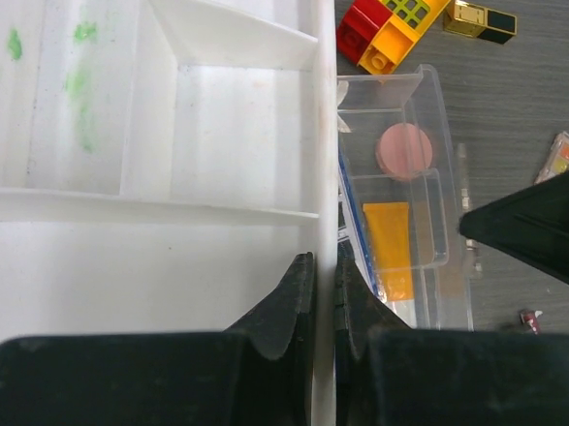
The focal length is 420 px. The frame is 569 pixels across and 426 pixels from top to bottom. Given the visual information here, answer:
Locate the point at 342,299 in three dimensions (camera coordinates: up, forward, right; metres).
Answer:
(-0.021, 0.100, 0.014)

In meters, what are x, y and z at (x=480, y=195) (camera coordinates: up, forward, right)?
(0.018, 0.410, 0.201)

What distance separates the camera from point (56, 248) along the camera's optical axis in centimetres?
16.8

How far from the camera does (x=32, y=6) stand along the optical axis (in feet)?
0.59

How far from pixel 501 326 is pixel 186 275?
351mm

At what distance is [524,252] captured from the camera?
0.738ft

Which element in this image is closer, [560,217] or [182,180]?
[182,180]

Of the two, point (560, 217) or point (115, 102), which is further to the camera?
point (560, 217)

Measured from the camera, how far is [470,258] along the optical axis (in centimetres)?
39.9

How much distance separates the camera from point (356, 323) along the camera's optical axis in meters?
0.08

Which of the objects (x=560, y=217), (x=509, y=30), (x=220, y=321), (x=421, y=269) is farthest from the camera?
(x=509, y=30)

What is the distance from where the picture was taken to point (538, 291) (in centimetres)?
40.3

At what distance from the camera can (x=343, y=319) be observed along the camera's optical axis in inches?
3.42

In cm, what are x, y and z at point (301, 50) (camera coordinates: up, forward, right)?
(6.4, 16.7, 0.7)

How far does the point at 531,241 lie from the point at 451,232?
0.592 ft

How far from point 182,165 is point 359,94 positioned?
0.849 feet

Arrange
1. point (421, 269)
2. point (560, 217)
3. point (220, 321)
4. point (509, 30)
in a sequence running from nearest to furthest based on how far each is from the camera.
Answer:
point (220, 321), point (560, 217), point (421, 269), point (509, 30)

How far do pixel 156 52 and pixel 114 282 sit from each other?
0.300 feet

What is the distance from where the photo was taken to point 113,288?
0.17m

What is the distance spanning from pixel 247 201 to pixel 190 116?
44 millimetres

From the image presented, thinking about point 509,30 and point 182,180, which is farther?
point 509,30

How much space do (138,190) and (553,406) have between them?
6.02 inches

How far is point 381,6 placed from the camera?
1.169 feet
